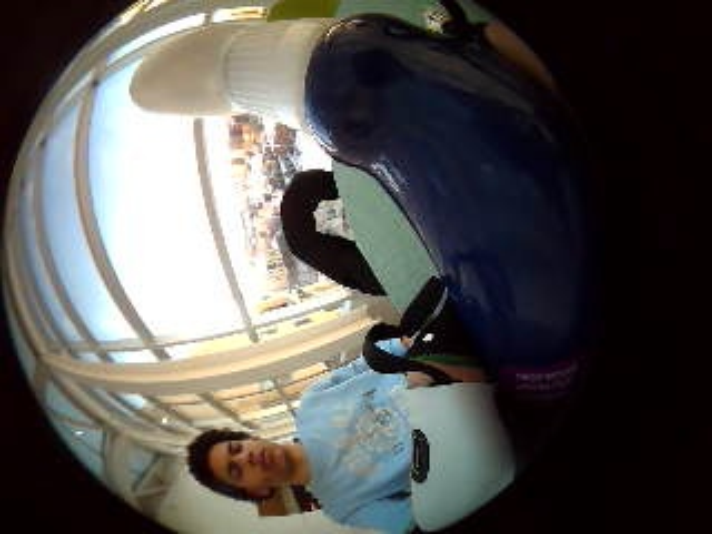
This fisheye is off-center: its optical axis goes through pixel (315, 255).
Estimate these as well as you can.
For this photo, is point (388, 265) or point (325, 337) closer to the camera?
point (388, 265)

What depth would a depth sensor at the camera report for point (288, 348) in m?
1.429

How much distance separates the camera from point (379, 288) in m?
0.703

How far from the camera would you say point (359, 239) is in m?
0.420

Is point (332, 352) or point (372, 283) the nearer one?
point (372, 283)

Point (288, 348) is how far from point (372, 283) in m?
1.137

